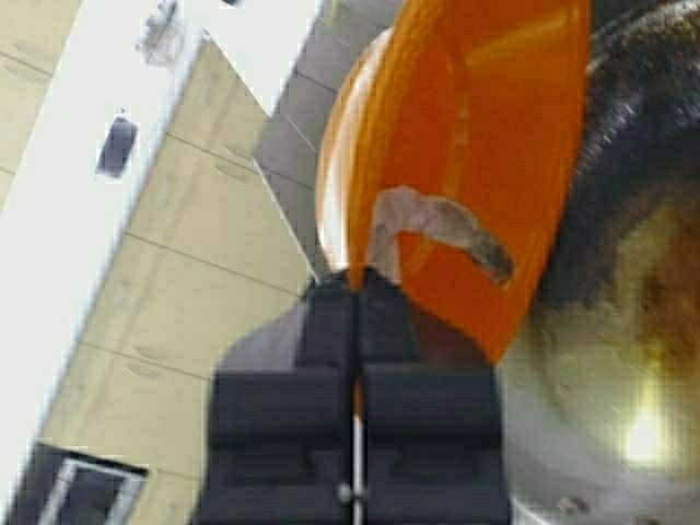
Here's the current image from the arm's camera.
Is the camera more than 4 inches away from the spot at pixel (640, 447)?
yes
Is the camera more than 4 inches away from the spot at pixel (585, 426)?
yes
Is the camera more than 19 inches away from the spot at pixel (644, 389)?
no
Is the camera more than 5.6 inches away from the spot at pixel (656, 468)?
yes
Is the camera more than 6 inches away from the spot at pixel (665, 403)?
yes
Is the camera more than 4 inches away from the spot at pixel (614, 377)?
yes
